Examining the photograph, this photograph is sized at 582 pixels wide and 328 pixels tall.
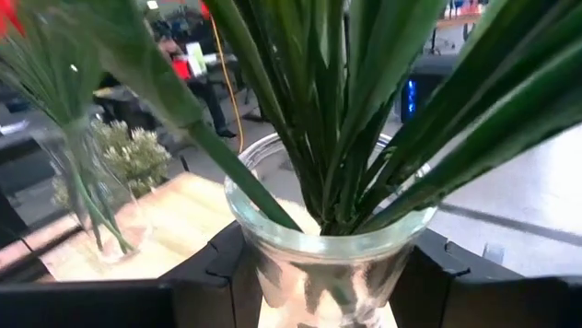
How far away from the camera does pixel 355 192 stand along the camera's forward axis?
73mm

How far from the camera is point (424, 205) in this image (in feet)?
0.214

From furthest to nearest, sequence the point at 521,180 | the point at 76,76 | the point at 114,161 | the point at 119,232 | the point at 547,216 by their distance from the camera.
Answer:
1. the point at 521,180
2. the point at 547,216
3. the point at 114,161
4. the point at 119,232
5. the point at 76,76

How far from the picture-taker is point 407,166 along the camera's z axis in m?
0.066

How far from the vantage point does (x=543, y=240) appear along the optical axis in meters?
1.430

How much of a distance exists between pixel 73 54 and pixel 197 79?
2314 mm

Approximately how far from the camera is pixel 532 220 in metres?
1.552

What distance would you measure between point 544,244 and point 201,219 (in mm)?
1732

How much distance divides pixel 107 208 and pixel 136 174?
0.717 feet

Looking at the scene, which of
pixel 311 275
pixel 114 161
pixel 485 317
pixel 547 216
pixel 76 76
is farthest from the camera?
pixel 547 216

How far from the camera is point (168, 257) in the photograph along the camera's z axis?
29.9 cm

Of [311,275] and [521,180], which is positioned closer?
[311,275]

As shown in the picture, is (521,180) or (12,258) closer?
(12,258)

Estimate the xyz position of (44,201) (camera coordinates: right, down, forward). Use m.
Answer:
(-2.163, 0.328, 2.631)

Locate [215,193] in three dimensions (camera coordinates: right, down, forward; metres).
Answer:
(-0.099, 0.038, 0.393)

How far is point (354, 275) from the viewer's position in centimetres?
7.0

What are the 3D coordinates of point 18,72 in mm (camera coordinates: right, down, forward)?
(-202, -68, 223)

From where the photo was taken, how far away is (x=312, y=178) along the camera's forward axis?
0.077 m

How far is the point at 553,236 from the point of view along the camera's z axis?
144.1 cm

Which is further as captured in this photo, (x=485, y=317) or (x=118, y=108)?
(x=118, y=108)

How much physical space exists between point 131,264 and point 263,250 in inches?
11.22

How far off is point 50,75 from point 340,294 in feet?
0.879

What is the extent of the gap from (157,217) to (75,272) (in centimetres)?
9.4
